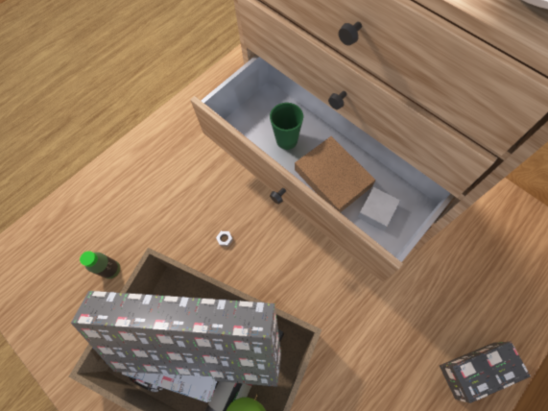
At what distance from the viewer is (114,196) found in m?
0.939

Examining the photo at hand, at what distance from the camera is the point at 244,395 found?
2.344 feet

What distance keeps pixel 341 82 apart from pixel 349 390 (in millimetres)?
598

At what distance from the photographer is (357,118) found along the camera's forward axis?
629 mm

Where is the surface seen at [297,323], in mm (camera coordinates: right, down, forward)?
(43, 219, 692)

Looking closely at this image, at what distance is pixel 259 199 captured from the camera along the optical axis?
0.920 m

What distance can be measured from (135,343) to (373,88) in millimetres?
545

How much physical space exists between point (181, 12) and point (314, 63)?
6.046ft

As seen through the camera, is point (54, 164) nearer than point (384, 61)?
No

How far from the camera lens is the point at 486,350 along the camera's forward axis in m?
0.725

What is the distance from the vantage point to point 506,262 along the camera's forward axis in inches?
32.90

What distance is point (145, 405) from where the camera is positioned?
68.5 centimetres

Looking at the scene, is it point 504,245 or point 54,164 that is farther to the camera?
point 54,164

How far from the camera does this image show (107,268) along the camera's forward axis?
32.03 inches

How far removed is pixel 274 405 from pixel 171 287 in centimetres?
33.2

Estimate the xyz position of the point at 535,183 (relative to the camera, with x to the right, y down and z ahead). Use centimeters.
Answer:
(62.0, -5.1, 86.1)
